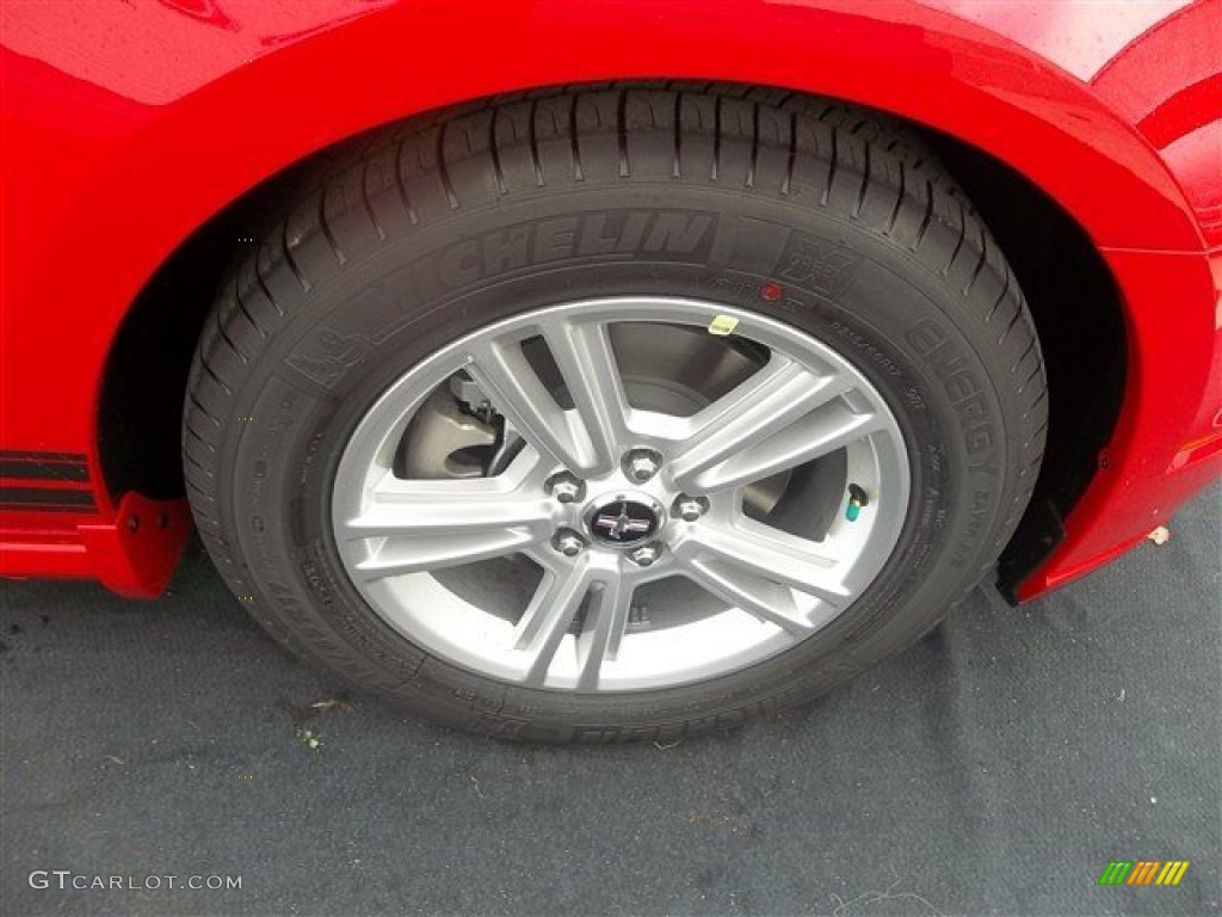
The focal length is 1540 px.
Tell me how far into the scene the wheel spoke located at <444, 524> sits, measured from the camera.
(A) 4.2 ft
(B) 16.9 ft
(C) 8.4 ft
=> A
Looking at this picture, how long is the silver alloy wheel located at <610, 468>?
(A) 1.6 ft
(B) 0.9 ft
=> A
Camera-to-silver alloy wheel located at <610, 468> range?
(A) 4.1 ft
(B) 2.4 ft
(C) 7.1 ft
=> A
